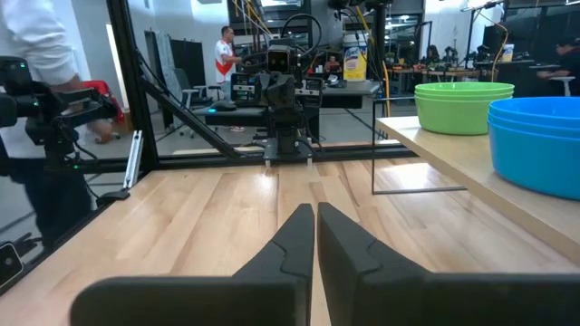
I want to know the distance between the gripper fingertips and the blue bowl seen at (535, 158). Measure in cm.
I estimate 19.8cm.
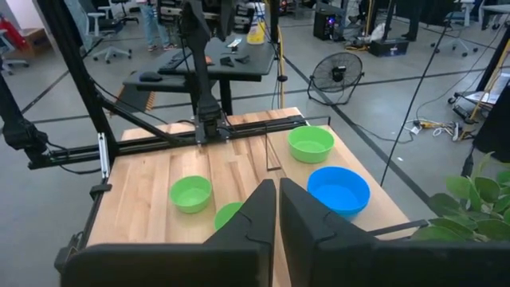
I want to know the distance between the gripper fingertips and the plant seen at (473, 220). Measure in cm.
I estimate 26.5cm.
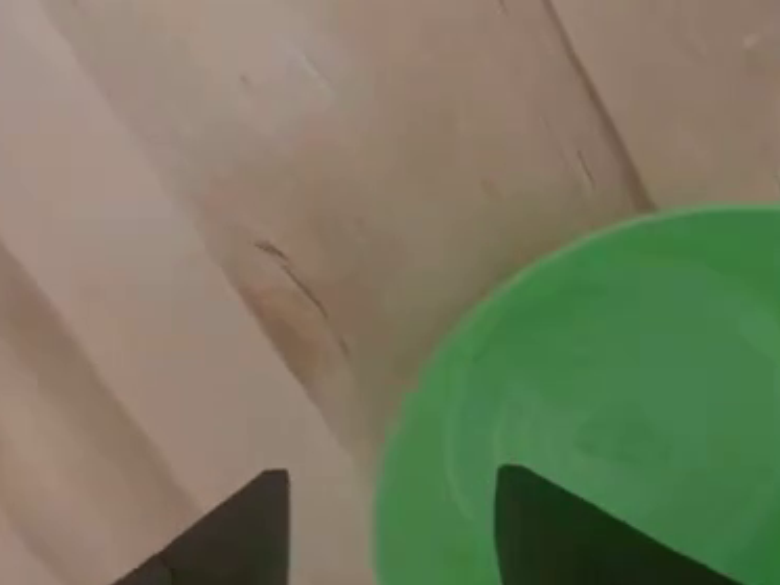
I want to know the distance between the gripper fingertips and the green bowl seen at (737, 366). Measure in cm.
I estimate 9.9cm.
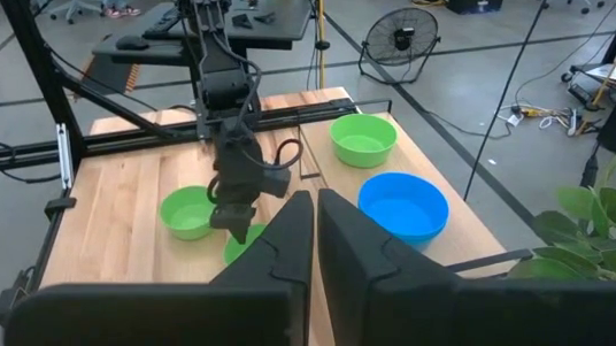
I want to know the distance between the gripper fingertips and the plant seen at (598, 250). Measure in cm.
I estimate 26.8cm.
